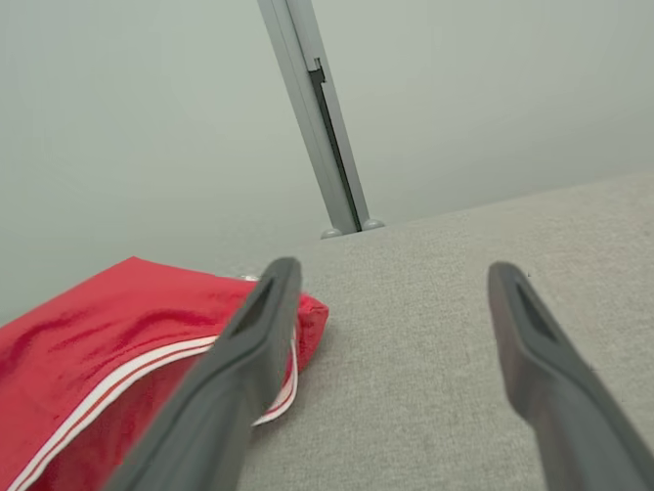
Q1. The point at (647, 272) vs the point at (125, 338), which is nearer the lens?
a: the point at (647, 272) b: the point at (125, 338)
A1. b: the point at (125, 338)

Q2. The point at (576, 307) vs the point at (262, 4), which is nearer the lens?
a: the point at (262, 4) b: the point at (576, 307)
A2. b: the point at (576, 307)

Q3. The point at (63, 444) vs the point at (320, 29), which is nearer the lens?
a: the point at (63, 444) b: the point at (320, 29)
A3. a: the point at (63, 444)

